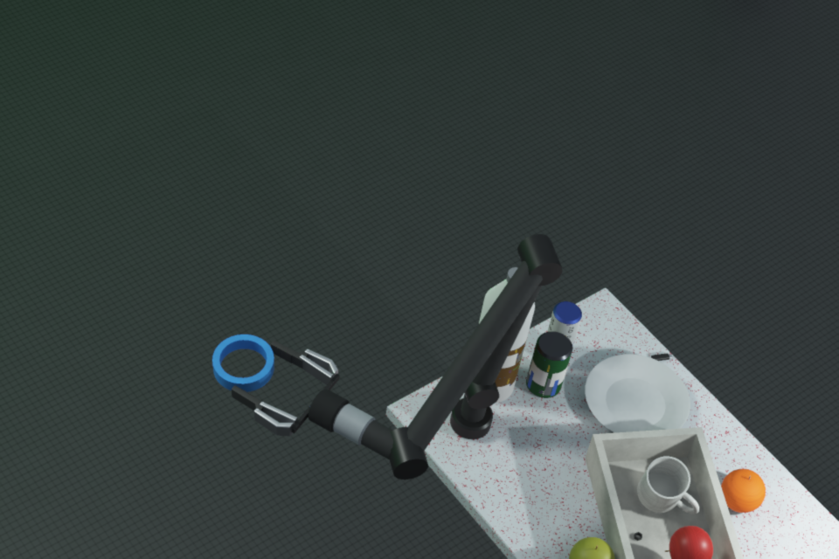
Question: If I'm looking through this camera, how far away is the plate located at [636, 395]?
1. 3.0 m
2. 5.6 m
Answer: 1

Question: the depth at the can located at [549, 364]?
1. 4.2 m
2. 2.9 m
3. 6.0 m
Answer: 2

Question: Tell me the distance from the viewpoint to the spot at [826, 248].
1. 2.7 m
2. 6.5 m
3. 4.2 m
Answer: 3

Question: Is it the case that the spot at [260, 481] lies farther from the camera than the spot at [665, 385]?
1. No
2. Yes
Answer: 2

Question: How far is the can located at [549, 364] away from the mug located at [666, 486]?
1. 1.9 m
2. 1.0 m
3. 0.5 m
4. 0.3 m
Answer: 4

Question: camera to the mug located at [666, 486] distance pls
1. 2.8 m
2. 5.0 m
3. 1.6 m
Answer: 1

